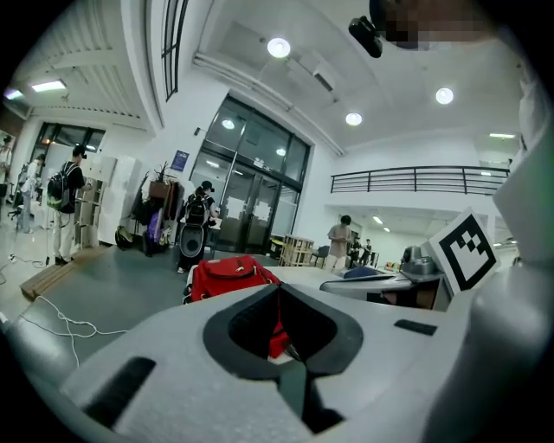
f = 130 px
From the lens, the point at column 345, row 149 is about 4.84 m away.
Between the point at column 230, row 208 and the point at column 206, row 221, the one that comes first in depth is the point at column 206, row 221.
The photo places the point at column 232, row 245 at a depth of 3.59 m.
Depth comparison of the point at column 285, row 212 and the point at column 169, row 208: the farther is the point at column 285, row 212.
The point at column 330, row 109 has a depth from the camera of 3.32 m.
